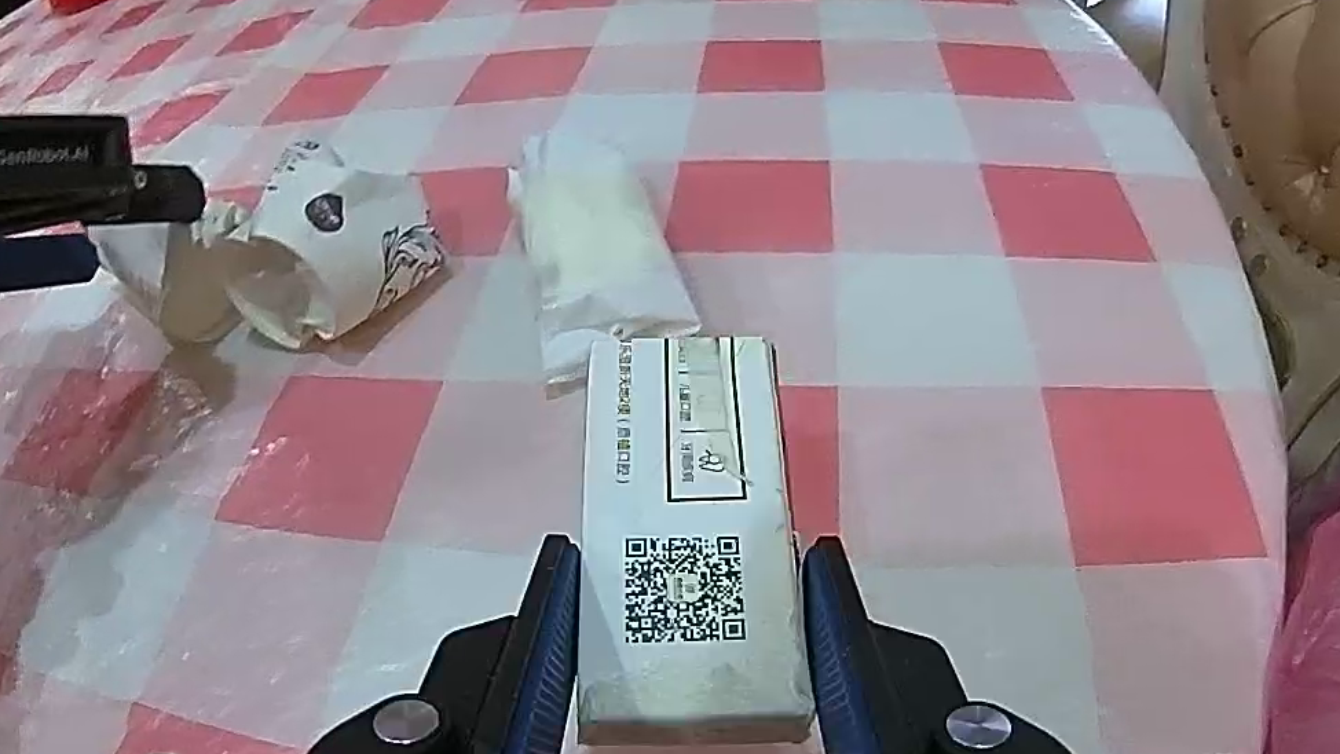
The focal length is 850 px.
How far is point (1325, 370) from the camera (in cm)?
45.6
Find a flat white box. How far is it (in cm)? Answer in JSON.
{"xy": [689, 537], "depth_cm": 12.1}
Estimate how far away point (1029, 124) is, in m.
0.32
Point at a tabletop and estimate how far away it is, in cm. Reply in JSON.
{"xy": [962, 220], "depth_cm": 27.7}
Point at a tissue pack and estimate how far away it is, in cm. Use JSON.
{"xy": [604, 248], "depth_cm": 24.1}
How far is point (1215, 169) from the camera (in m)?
0.64
